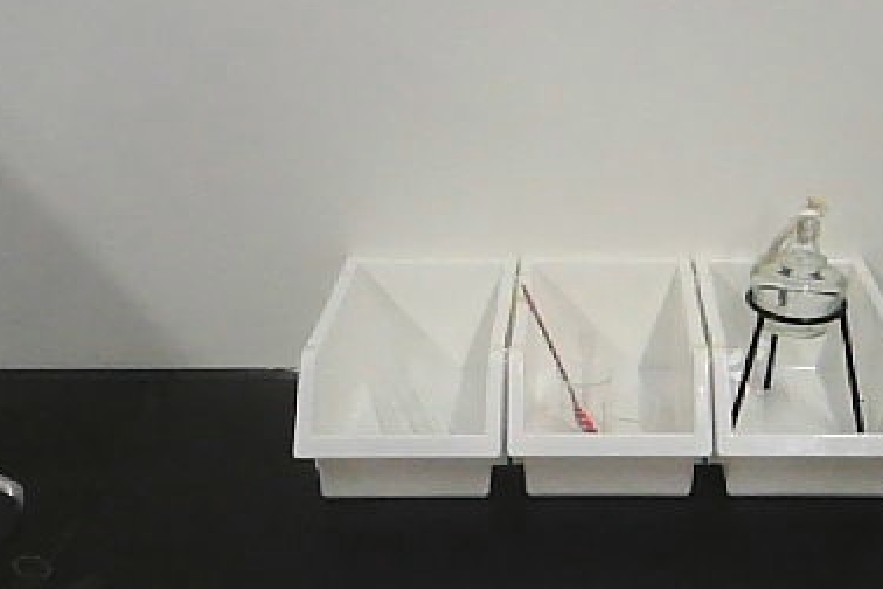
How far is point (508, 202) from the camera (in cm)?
102.2
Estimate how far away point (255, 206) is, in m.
1.016
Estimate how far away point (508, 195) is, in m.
1.020
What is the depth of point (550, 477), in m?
0.891
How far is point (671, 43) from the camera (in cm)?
96.3
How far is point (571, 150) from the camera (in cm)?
100.5
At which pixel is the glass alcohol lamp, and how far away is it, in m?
(795, 283), 0.939 m
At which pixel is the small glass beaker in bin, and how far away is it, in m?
(592, 403), 0.989 m
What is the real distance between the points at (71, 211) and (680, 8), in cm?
57.3
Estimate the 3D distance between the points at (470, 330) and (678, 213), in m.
0.218
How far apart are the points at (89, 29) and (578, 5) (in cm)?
41.1
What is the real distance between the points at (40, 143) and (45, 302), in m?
0.156
